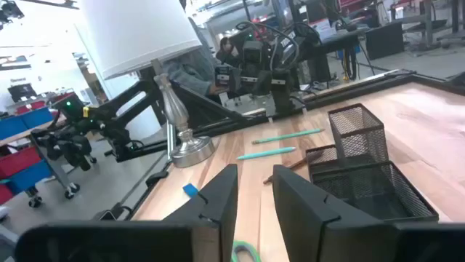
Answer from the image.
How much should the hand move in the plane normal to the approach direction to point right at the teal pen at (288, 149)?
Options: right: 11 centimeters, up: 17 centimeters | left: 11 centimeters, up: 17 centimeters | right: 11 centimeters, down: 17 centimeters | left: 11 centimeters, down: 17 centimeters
right: 11 centimeters, down: 17 centimeters
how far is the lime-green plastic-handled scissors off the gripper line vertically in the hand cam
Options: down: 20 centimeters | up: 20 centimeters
down: 20 centimeters
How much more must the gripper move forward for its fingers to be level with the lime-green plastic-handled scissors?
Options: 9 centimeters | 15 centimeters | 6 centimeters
15 centimeters
